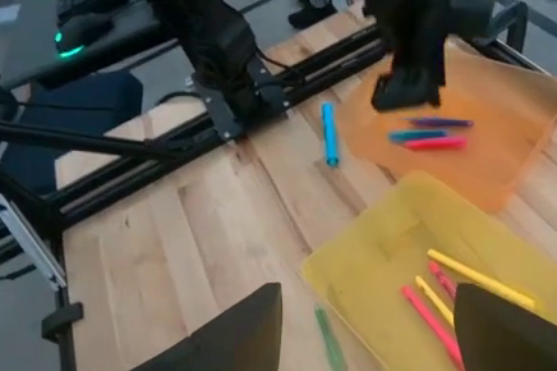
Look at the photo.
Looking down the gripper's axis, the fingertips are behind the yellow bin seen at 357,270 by 36.2 centimeters.
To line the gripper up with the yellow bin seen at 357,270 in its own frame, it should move 1.8 centimeters to the right and 16.9 centimeters down.
